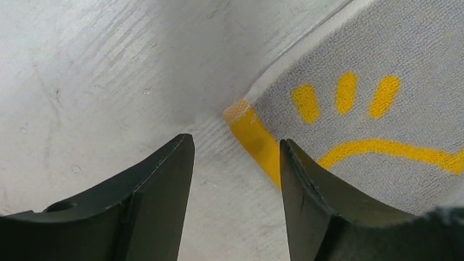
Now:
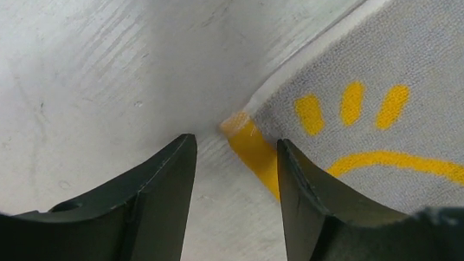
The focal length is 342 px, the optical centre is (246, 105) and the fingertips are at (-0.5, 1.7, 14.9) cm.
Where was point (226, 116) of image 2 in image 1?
[228, 104]
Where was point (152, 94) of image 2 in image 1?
[160, 82]
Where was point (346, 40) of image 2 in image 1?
[340, 32]
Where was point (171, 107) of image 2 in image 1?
[177, 94]
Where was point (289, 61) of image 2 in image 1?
[287, 52]
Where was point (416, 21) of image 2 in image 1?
[405, 15]
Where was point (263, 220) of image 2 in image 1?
[263, 206]
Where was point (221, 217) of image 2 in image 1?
[222, 202]
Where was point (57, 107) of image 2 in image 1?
[71, 93]
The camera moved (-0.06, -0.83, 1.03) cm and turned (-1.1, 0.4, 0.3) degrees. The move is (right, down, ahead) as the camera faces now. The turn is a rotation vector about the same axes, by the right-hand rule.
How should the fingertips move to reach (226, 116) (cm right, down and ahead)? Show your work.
In image 1: (228, 104)
Lens distortion: small
Without the rotation = (228, 104) rotated by (1.1, -0.4, -0.3) degrees = (226, 98)
Shift in y = 98 - 116 = -18 px
Pixels from centre = 98 - 105 = -7 px
Depth = (focal length · move down - pixels from centre · move ahead) / shift = (342 · (-0.83) - (-7) · 1.03) / (-18) = (-283.86 - (-7.21)) / (-18) = -276.65 / (-18) = 15.4 cm
Right of the camera = (x - centre x) · depth / focal length = (226 - 246) · 15.4 / 342 = -0.9 cm
Down from the camera = (y - centre y) · depth / focal length = (116 - 105) · 15.4 / 342 = 0.5 cm
Offset = (right, down, depth) - fingertips = (-0.9, 0.5, 15.4) - (-0.5, 1.7, 14.9) = (-0.4, -1.2, 0.5) cm
Is that point where the fingertips would close? maybe
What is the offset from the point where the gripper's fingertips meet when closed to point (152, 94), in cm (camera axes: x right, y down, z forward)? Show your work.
In image 1: (160, 82)
Lens distortion: small
Without the rotation = (160, 82) rotated by (1.1, -0.4, -0.3) degrees = (157, 76)
Shift in y = 76 - 94 = -18 px
Pixels from centre = 76 - 105 = -29 px
Depth = (focal length · move down - pixels from centre · move ahead) / shift = (342 · (-0.83) - (-29) · 1.03) / (-18) = (-283.86 - (-29.87)) / (-18) = -253.99 / (-18) = 14.1 cm
Right of the camera = (x - centre x) · depth / focal length = (152 - 246) · 14.1 / 342 = -3.9 cm
Down from the camera = (y - centre y) · depth / focal length = (94 - 105) · 14.1 / 342 = -0.5 cm
Offset = (right, down, depth) - fingertips = (-3.9, -0.5, 14.1) - (-0.5, 1.7, 14.9) = (-3.4, -2.2, -0.8) cm
Is that point where the fingertips would close? no
